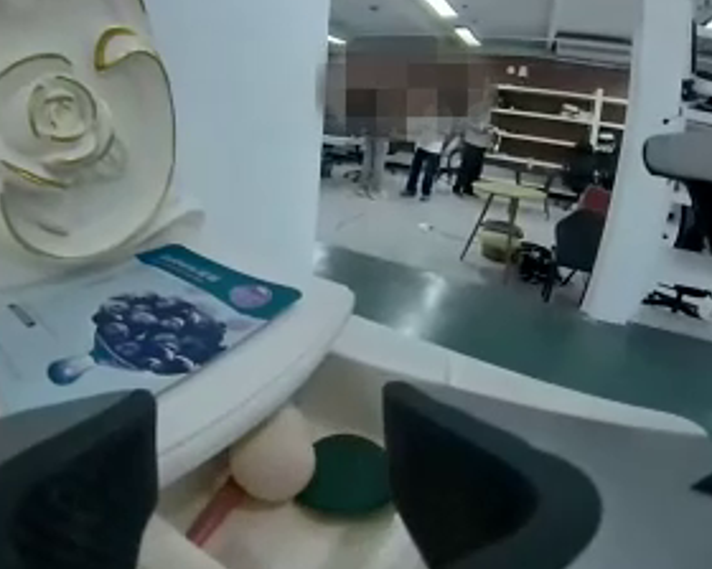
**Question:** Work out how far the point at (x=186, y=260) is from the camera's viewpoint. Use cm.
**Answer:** roughly 23.1 cm

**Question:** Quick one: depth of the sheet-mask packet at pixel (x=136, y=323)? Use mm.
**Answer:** roughly 163 mm

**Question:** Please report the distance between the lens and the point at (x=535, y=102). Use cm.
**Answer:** roughly 441.8 cm

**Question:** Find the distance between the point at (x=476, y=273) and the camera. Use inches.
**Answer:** roughly 131.3 in

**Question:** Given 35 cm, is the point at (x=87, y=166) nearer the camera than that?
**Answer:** yes

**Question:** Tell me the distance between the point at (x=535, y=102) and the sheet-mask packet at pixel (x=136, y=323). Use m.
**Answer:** roughly 5.358 m

